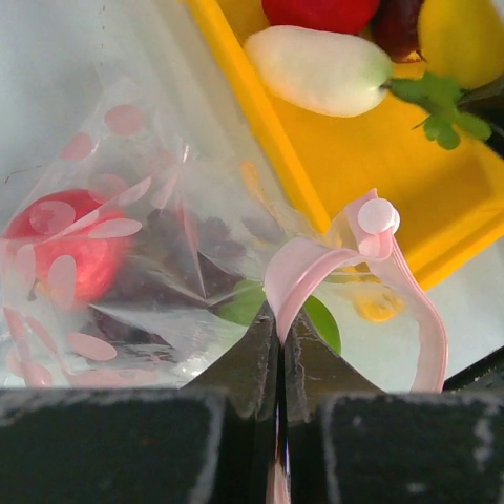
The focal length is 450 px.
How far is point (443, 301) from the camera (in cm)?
46.4
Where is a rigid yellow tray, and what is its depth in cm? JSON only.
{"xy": [463, 198], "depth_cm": 47.1}
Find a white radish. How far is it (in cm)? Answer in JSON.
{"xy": [327, 70], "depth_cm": 36.4}
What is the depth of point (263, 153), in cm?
40.0
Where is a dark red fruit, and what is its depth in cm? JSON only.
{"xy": [395, 21], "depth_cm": 39.5}
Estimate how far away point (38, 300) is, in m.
0.302
